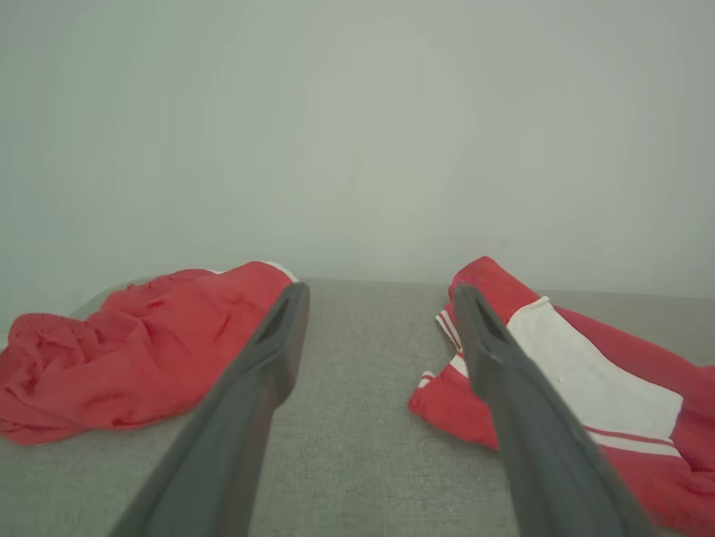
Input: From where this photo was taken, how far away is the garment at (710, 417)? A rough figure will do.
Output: 0.25 m
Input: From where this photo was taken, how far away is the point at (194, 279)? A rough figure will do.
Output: 0.39 m
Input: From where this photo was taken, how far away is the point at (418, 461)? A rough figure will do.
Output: 0.23 m
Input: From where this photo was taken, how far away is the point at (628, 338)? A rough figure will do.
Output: 0.29 m
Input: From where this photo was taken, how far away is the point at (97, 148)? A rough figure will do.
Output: 0.57 m
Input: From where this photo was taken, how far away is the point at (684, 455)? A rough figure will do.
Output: 0.22 m
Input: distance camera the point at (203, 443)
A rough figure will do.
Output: 0.06 m
